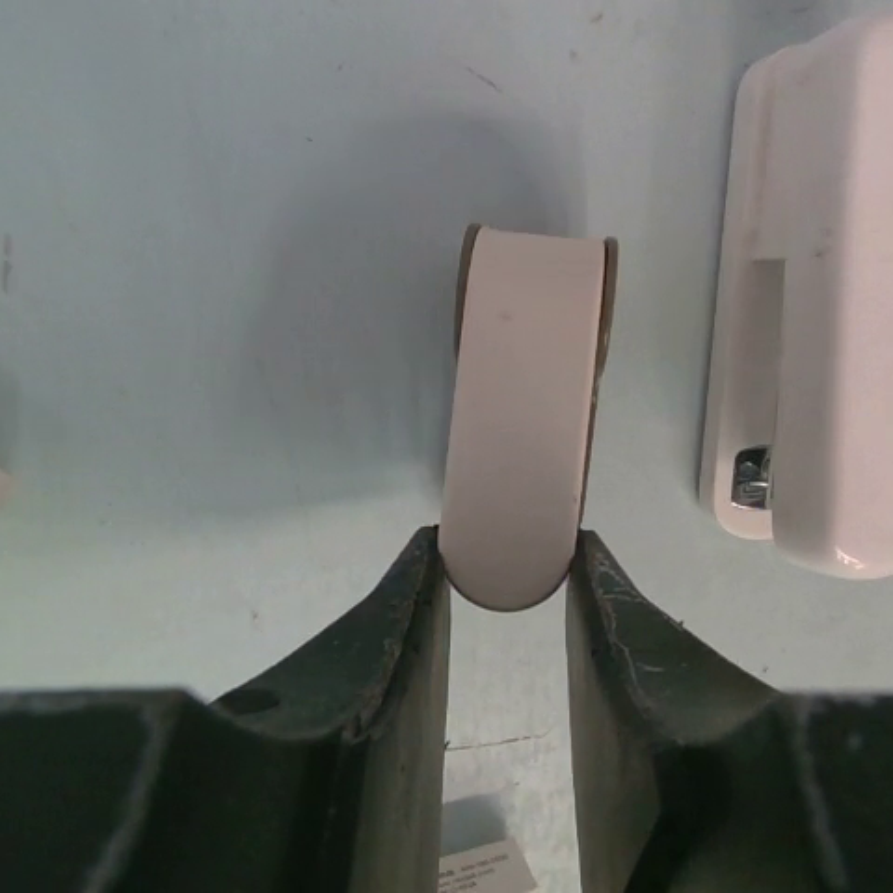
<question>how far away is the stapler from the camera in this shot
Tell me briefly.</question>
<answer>It's about 14.1 cm away.</answer>
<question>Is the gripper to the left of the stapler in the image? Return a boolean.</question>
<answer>true</answer>
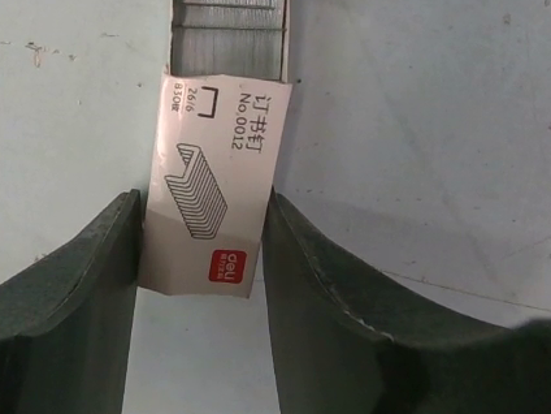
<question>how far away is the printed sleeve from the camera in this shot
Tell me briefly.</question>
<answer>It's about 13.0 cm away.</answer>
